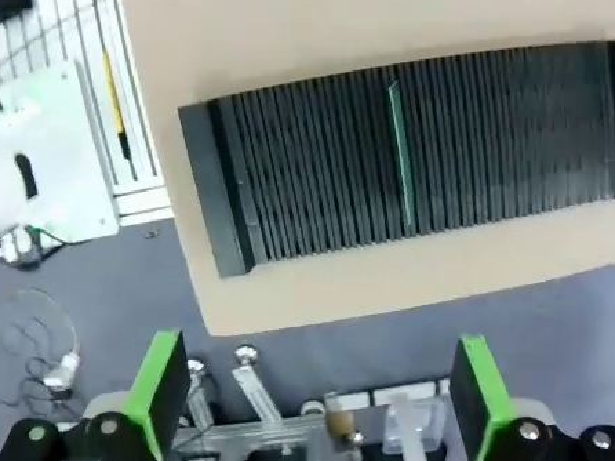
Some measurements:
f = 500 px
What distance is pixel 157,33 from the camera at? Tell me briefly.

Pixel 157,33 lies at roughly 45.9 cm from the camera.

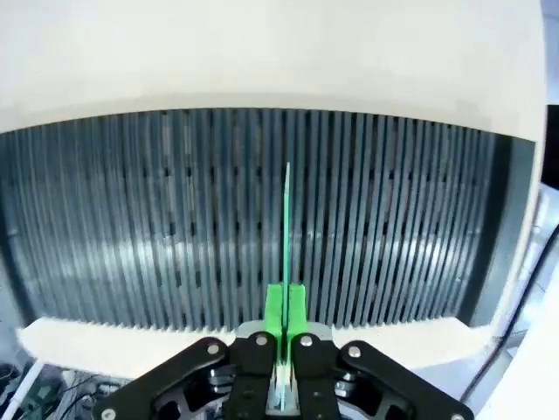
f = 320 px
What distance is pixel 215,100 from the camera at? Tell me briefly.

Pixel 215,100 lies at roughly 21.1 cm from the camera.

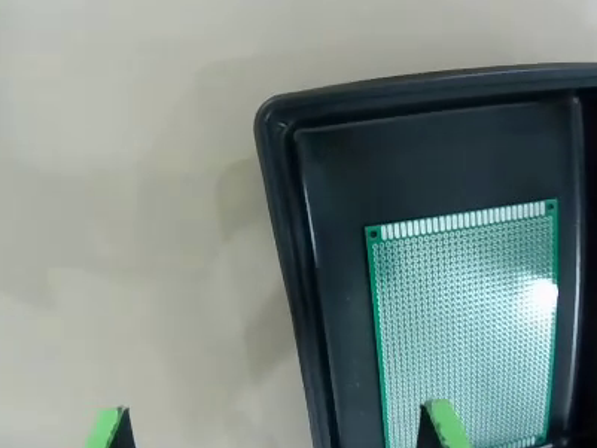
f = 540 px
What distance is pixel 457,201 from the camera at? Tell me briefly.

Pixel 457,201 lies at roughly 19.8 cm from the camera.

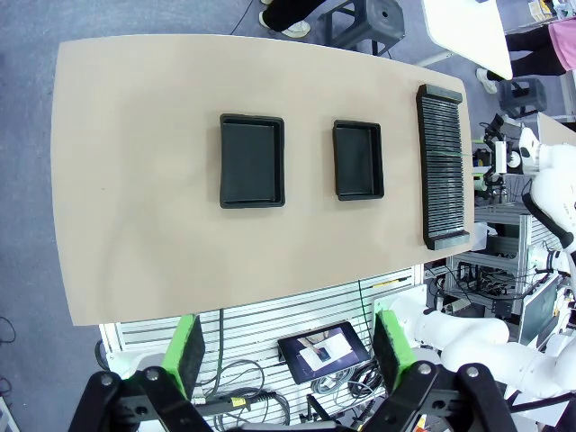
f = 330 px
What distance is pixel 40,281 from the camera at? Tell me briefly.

Pixel 40,281 lies at roughly 119.5 cm from the camera.

